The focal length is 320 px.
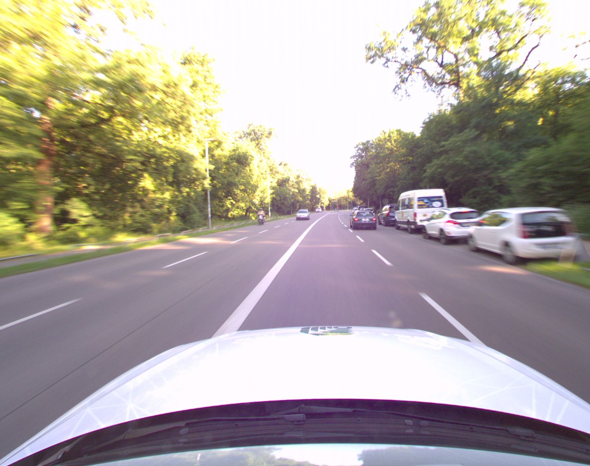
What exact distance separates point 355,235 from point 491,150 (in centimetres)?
1020

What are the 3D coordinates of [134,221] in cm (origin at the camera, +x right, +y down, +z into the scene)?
(-1092, -88, 2291)

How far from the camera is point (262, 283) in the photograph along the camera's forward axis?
6645 mm

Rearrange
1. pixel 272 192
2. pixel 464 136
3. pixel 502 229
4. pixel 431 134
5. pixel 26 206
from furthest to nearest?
pixel 272 192, pixel 431 134, pixel 464 136, pixel 26 206, pixel 502 229

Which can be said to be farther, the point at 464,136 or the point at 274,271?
the point at 464,136

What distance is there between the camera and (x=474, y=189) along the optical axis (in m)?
18.9

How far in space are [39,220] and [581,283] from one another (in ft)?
79.2

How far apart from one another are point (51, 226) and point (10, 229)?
7032mm

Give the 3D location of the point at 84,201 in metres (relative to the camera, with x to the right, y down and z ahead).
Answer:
(-13.51, -2.08, 21.70)

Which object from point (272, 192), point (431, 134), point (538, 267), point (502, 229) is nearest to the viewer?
point (538, 267)

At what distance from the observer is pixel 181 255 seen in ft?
36.4

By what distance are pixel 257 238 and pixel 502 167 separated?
14.9 m

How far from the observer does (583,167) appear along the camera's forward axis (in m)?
11.8

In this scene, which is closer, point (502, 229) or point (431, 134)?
point (502, 229)

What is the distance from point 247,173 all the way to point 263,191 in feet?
36.1

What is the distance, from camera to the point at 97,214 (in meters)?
26.4

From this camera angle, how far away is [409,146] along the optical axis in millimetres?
24763

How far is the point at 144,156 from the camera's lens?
19.5 meters

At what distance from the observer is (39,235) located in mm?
16883

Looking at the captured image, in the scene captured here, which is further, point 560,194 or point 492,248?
point 560,194

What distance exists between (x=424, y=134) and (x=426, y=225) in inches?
475

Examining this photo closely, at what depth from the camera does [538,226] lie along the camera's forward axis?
7.48 m

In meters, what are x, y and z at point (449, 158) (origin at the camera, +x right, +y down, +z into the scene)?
(9.74, -4.64, 18.81)
